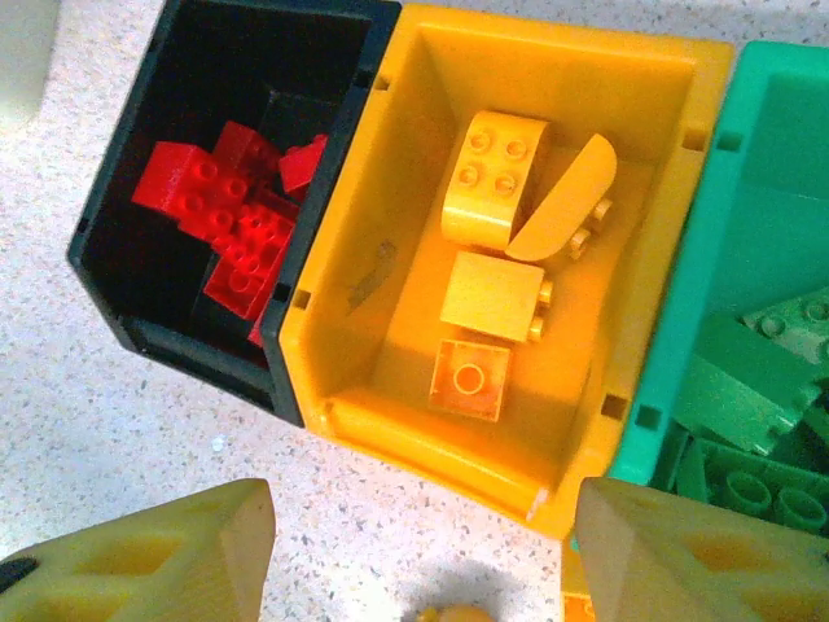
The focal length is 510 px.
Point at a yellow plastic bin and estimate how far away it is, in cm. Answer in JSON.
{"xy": [360, 336], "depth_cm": 23.2}
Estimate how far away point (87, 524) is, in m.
0.299
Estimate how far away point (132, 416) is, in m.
0.301
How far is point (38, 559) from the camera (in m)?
0.063
